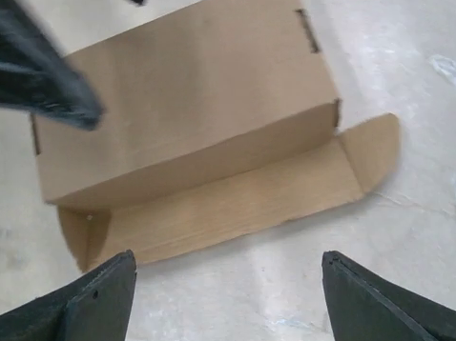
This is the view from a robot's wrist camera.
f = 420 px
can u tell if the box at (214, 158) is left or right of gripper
I'm going with left.
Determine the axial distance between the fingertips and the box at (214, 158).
Approximately 0.094 meters.
